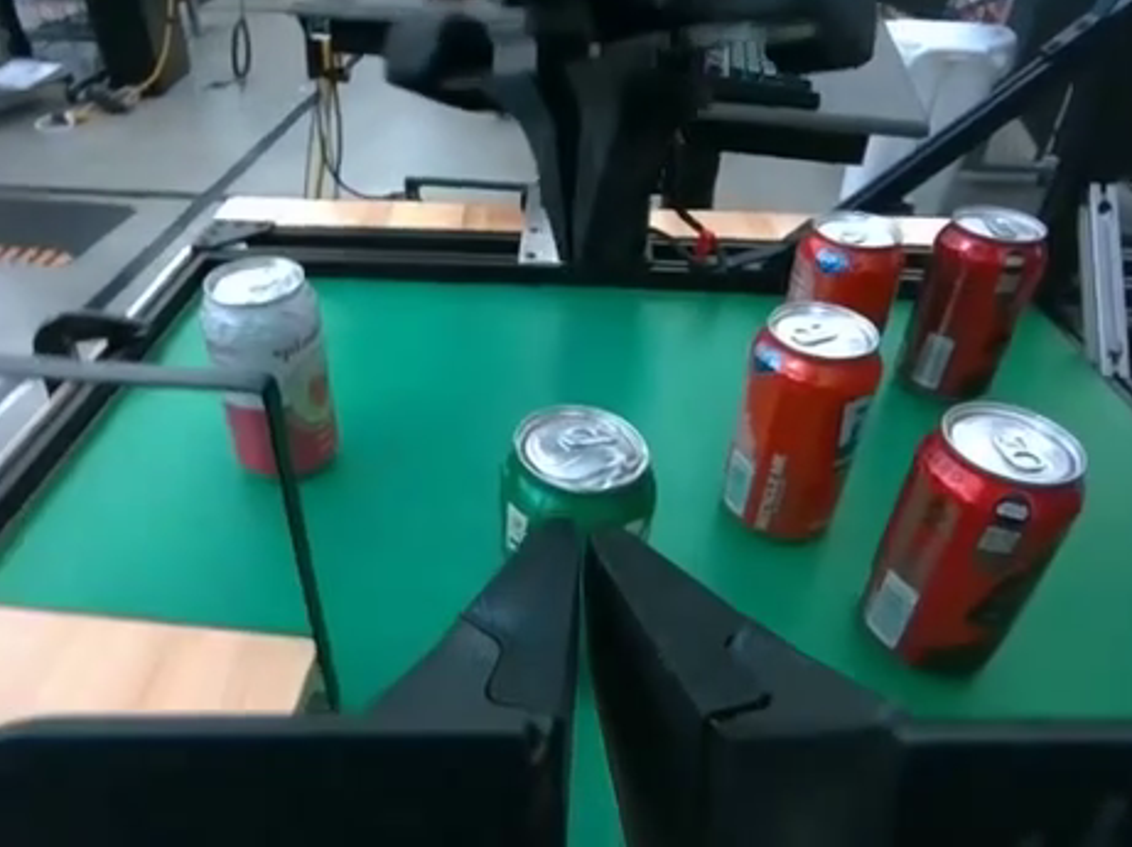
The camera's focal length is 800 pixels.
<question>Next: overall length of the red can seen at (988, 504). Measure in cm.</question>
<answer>13 cm.</answer>
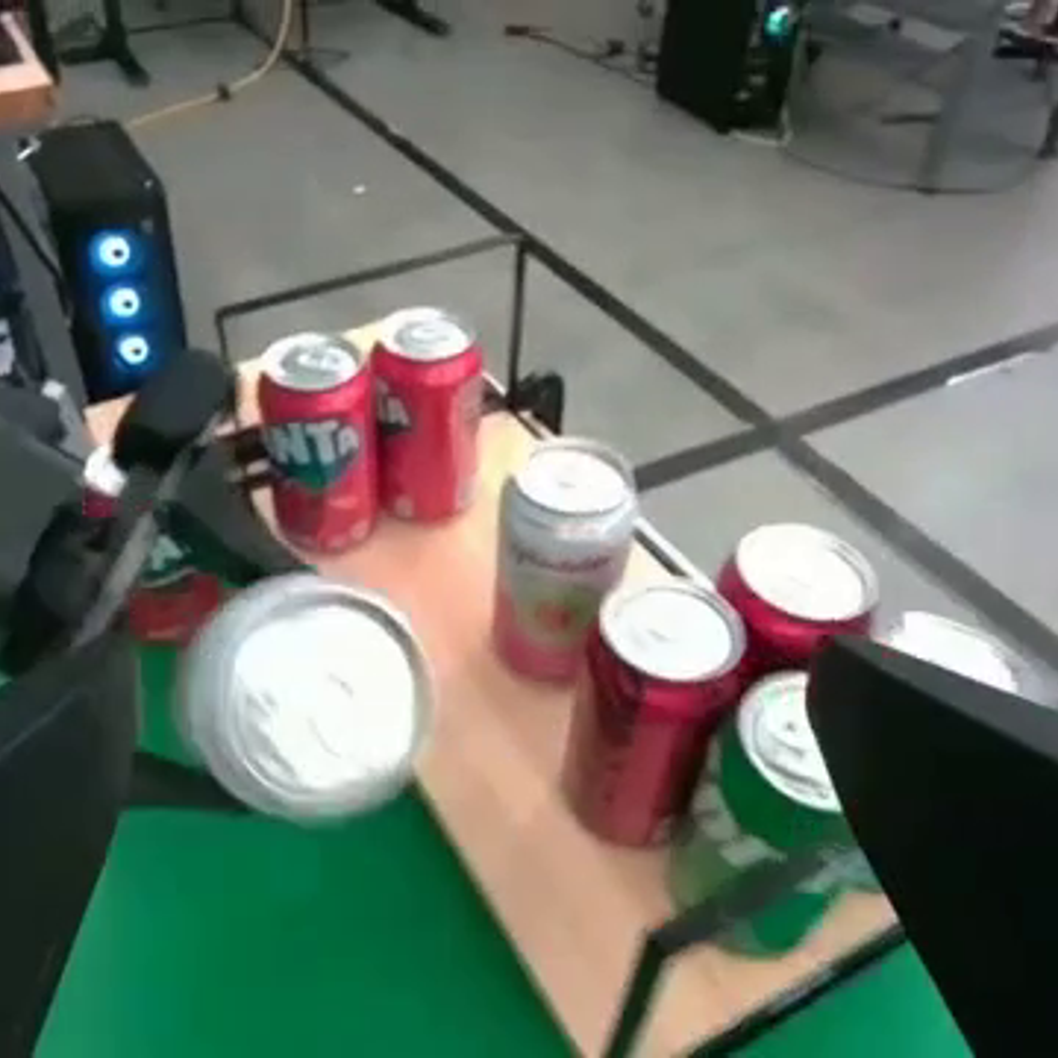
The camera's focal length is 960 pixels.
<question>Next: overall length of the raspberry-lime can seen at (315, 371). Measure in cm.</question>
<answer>13 cm.</answer>
